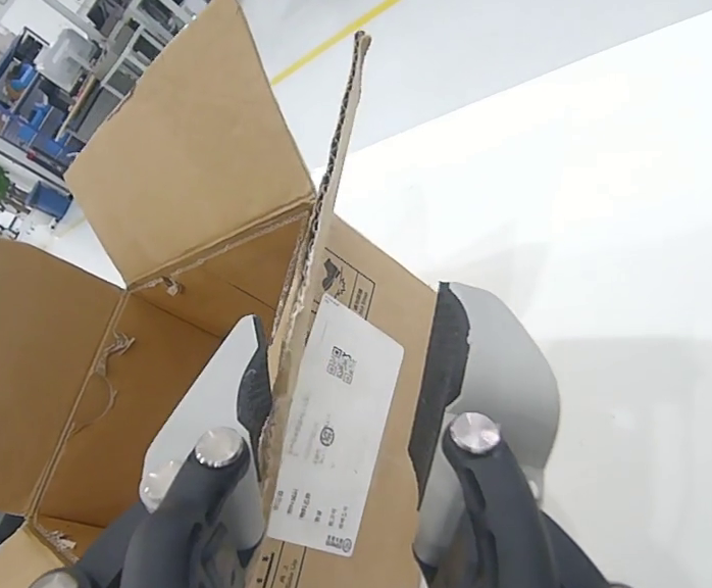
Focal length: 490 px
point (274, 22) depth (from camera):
357 cm.
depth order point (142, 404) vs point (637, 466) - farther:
Point (142, 404).
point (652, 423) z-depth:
25 cm.
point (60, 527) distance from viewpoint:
39 cm.
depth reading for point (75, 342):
45 cm.
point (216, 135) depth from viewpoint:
31 cm.
